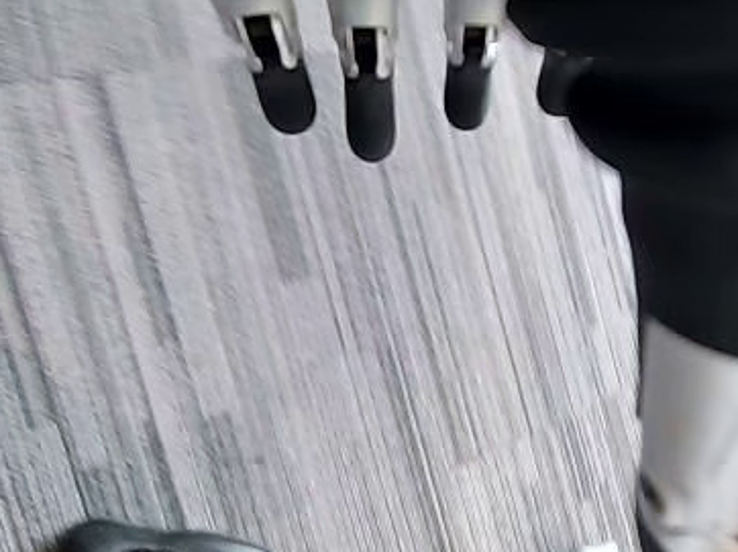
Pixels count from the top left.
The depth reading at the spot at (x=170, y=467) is 0.573 m.
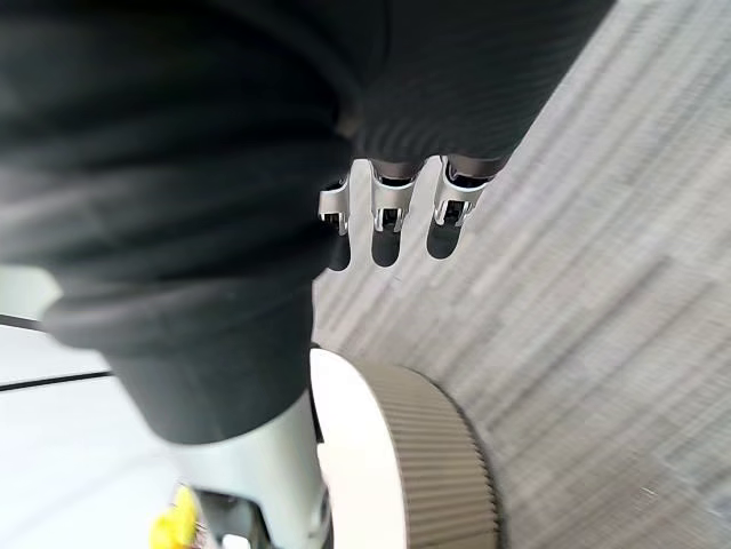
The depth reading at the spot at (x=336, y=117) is 0.060 m.
